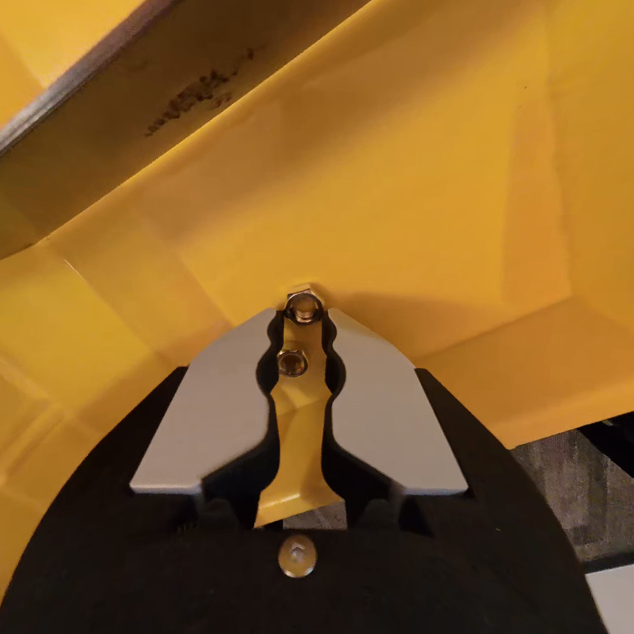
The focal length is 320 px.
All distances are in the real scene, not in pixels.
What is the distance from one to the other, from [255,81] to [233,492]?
11.4 centimetres

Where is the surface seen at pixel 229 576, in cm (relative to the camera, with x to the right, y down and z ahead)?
(-1.3, 3.9, 4.4)

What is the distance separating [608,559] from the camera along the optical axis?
5.315 feet

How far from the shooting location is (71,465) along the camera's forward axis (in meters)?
0.10

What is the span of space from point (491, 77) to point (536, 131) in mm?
24

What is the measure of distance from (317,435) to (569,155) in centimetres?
14.6

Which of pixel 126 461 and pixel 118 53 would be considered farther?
pixel 126 461

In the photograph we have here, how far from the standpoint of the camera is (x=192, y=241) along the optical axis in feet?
0.42

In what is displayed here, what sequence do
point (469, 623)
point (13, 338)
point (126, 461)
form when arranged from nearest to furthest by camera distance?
point (469, 623) < point (126, 461) < point (13, 338)

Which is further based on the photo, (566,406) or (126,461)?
(566,406)

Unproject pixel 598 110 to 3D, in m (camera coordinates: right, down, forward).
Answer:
(0.080, -0.059, 0.100)

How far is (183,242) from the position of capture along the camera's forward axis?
0.423 feet

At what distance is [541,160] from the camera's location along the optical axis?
12.1 centimetres

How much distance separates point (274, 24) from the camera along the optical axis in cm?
7.0

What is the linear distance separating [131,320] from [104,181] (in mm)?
65

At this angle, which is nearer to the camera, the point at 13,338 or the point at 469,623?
the point at 469,623

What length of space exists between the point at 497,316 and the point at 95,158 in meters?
0.16

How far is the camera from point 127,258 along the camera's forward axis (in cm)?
13.0

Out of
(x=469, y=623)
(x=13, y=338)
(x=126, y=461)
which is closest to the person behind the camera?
(x=469, y=623)

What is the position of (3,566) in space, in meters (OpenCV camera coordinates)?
(-0.085, 0.067, 0.078)

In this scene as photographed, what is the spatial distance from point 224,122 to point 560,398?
154 millimetres

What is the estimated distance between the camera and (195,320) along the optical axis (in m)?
0.15

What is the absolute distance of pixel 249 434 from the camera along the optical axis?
72 millimetres
